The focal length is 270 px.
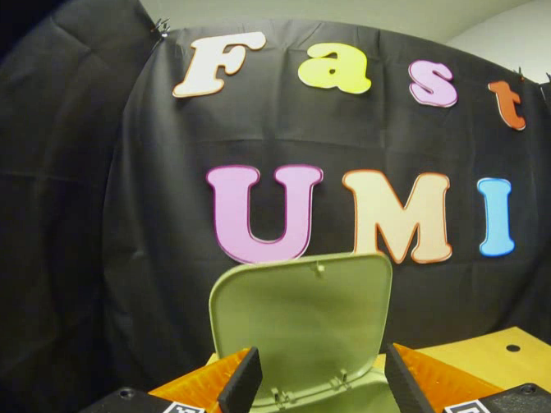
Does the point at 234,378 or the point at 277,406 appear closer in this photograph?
the point at 234,378

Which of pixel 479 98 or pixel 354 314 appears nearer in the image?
pixel 354 314

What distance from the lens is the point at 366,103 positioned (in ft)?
2.25

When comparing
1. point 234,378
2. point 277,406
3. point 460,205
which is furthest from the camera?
point 460,205

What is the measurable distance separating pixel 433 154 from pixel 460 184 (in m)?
0.14

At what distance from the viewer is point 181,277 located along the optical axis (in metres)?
0.67

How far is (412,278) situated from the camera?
628 millimetres

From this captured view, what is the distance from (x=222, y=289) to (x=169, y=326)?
669 millimetres

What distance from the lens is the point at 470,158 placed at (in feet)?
2.13

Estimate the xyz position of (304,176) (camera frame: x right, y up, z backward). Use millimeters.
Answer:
(72, 89, -661)

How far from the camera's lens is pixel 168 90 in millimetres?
697

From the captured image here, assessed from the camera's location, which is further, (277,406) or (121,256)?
(121,256)

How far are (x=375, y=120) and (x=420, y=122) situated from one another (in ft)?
0.49

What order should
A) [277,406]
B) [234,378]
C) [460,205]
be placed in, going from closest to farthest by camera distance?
[234,378], [277,406], [460,205]

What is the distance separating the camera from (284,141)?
2.214ft

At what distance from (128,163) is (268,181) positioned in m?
0.43

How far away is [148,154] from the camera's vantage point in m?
0.69

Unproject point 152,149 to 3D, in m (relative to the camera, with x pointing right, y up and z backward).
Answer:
(-0.365, 0.193, -0.687)

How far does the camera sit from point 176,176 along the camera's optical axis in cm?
68.0

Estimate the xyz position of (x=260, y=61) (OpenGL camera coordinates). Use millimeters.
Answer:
(-71, 513, -701)

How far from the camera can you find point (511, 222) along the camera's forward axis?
0.60 meters

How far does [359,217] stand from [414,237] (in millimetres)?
177

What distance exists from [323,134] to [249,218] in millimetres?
322
